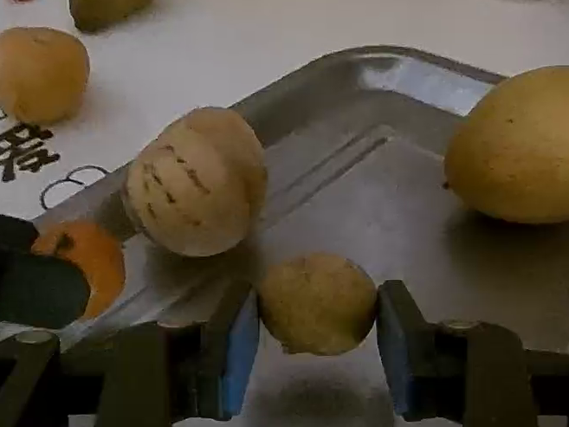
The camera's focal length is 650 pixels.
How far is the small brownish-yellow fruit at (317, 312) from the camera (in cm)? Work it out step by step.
True size ≈ 2.2 cm
Edge pixels: (317, 252), (317, 355)
Size in the image = 355 − 252 = 103 px
Depth = focal length × true size ÷ size in the image = 650 × 2.2 ÷ 103 = 13.9 cm
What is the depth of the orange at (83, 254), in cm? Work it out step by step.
True size ≈ 2.6 cm
Edge pixels: (61, 222), (115, 299)
Size in the image = √((115 − 61)² + (299 − 222)²) = 94 px
Depth = focal length × true size ÷ size in the image = 650 × 2.6 ÷ 94 = 18.0 cm
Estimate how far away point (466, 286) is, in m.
0.201
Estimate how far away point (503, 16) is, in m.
0.370
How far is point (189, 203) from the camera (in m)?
0.185
